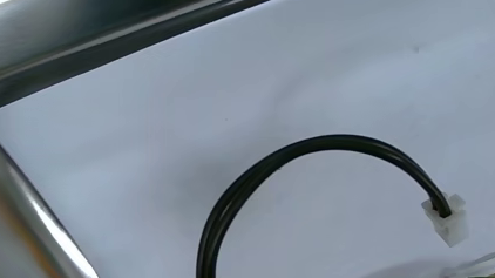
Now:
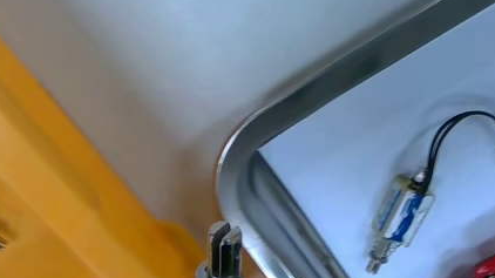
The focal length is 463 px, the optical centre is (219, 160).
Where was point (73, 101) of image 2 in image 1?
out of view
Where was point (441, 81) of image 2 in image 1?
[348, 57]
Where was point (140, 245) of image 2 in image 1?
out of view
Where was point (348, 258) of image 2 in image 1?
out of view
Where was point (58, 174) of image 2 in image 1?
out of view
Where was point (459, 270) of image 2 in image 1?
out of view
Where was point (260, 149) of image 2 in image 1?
out of view
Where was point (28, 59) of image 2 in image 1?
out of view
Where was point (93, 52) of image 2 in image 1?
out of view
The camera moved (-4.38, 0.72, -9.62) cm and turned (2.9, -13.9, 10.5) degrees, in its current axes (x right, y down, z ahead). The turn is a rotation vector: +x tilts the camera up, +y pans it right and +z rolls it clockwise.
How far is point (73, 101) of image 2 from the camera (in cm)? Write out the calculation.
In image 1: out of view, so can't triangulate
Depth: about 20.2 cm
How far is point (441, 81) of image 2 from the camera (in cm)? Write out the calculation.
In image 1: (348, 57)
Lens distortion: small
Corrected for the turn = (348, 57) rotated by (-2.9, 13.9, -10.5) degrees = (456, 38)
Shift in y = 38 - 81 = -43 px
Pixels from centre = 38 - 160 = -122 px
Depth = (focal length * move down - pixels from centre * move ahead) / shift = (463 * 0.72 - (-122) * (-9.62)) / (-43) = (333.36 - 1173.64) / (-43) = -840.28 / (-43) = 19.5 cm
